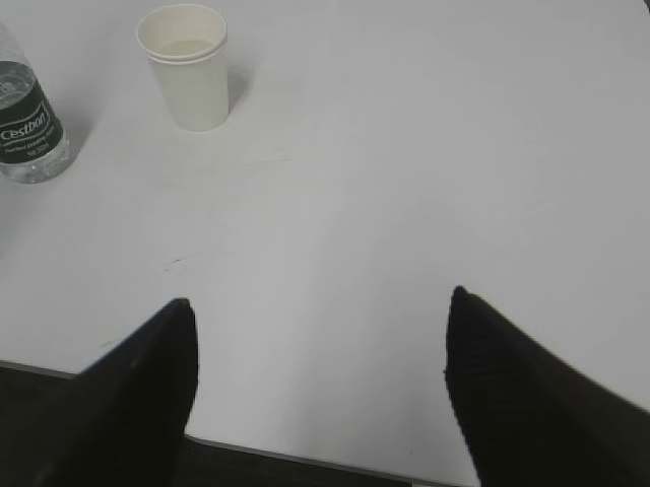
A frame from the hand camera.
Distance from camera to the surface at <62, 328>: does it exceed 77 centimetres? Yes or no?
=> no
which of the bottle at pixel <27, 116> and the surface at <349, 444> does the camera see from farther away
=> bottle at pixel <27, 116>
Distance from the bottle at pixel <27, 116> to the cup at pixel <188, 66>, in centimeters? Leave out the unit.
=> 12.1
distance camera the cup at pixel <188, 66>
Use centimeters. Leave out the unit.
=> 37.9
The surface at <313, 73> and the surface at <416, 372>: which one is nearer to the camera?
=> surface at <416, 372>
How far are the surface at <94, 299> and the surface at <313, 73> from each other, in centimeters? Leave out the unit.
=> 29.5
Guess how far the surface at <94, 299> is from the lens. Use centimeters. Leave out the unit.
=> 35.6
